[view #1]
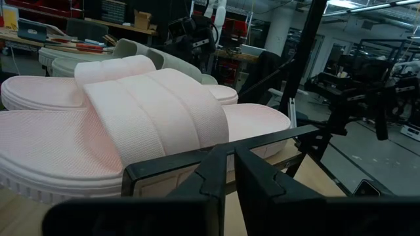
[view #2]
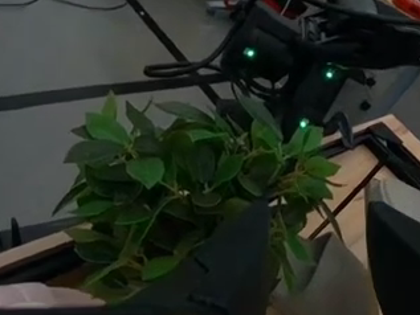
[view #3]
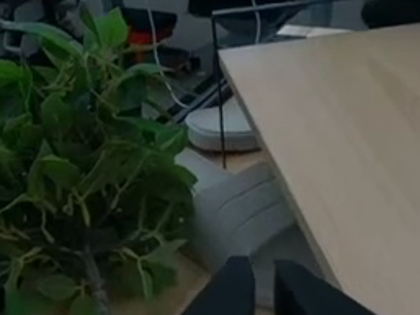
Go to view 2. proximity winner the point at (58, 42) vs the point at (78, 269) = the point at (78, 269)
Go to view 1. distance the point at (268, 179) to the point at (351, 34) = 211.4 in
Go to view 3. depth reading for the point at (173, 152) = 17.5 in
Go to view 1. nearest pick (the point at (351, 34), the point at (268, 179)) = the point at (268, 179)
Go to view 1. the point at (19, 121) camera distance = 5.7 in
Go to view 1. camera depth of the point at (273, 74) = 29.4 in
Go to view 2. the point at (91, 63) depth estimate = 80.5 in
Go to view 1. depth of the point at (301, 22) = 171.4 in
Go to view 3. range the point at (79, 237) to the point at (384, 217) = 7.7 in
